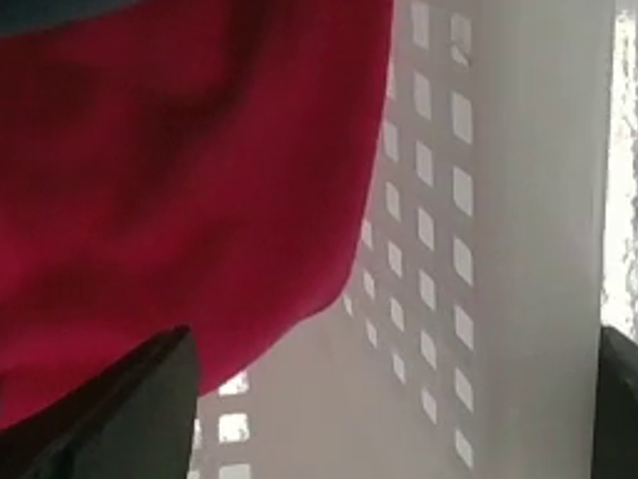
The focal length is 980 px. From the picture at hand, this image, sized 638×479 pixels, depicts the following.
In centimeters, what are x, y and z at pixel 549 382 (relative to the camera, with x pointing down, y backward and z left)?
(1.9, -13.0, -3.1)

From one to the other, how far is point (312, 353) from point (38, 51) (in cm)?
10.7

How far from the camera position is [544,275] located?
126 millimetres

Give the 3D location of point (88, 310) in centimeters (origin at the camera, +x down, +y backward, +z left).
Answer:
(1.3, -17.8, 4.1)

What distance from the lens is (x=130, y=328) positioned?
0.180m

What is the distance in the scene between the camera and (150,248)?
17.3cm

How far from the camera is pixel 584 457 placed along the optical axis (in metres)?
0.133

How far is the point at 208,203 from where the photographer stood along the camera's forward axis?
167 millimetres

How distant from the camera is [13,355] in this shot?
0.181 m

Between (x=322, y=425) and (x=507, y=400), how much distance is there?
0.097 m

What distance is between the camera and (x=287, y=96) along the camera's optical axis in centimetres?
15.3

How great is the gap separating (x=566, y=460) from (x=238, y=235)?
68mm

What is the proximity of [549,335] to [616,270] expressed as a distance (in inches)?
4.94

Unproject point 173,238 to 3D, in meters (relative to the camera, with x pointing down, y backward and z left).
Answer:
(0.000, -0.172, 0.025)

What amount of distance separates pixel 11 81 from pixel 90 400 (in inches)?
2.47

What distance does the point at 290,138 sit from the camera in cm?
15.9

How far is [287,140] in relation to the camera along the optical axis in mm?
159
